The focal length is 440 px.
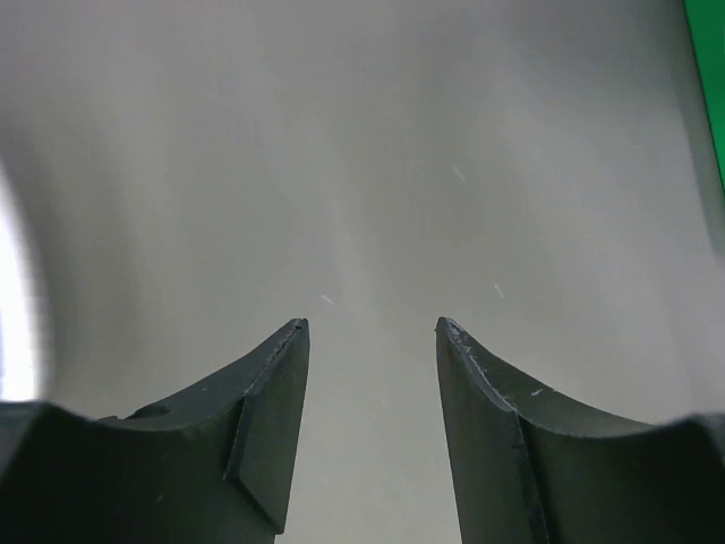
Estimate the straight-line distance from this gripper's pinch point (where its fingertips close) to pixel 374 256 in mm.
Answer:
210

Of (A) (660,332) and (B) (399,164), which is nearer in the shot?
(B) (399,164)

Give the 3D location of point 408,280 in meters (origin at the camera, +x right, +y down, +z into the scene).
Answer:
(0.033, 0.006, 0.362)

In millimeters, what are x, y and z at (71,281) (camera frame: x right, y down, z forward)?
(-206, 6, 304)

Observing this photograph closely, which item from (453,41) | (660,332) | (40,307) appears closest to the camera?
(40,307)

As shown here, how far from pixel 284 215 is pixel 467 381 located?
0.875 ft

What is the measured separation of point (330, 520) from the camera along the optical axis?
336 mm

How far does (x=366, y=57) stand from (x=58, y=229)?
0.268 metres

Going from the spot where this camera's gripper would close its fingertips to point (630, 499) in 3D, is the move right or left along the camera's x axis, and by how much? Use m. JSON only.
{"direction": "right", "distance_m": 0.025}

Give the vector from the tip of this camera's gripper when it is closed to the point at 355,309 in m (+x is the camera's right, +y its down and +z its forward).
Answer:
(-0.011, 0.010, 0.201)

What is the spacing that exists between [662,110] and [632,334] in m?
0.225

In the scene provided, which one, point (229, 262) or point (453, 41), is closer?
point (229, 262)

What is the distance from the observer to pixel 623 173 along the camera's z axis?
1.374 feet

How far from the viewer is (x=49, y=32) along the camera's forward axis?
1.019ft

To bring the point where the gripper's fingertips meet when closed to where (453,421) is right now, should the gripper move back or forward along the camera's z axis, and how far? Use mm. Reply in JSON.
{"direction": "back", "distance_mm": 31}

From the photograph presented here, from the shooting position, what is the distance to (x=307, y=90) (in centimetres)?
35.2

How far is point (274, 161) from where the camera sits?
343 mm

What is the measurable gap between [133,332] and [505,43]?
394 millimetres

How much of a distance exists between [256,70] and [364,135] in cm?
9.7

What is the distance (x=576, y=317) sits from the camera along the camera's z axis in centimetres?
39.7

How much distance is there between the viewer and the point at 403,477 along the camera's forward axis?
35.1 centimetres

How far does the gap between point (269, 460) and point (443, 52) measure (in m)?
0.379

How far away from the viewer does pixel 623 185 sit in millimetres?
418

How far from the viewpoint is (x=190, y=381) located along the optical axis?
0.318 meters

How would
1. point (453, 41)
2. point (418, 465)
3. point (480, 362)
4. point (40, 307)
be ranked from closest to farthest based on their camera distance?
1. point (480, 362)
2. point (40, 307)
3. point (418, 465)
4. point (453, 41)

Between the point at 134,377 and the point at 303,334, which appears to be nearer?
the point at 303,334

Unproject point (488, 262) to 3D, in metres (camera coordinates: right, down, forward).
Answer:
(0.103, -0.009, 0.380)
